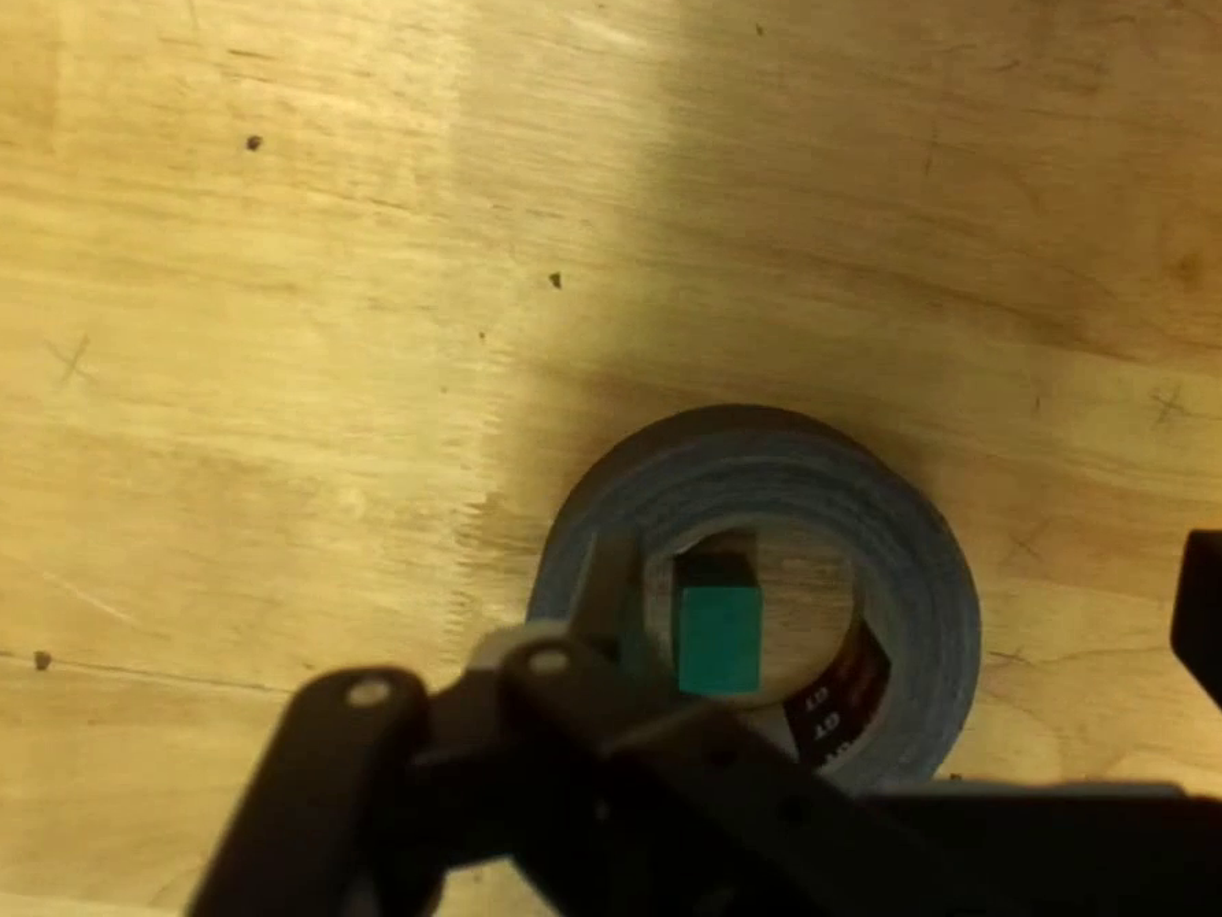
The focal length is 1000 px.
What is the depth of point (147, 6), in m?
0.278
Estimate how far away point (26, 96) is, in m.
0.280
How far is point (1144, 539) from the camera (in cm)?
33.4
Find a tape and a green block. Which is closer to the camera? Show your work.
Tape: pixel (719, 469), depth ≈ 26.3 cm
Green block: pixel (714, 606), depth ≈ 29.3 cm
Depths: 26.3 < 29.3
Closer to the camera: tape
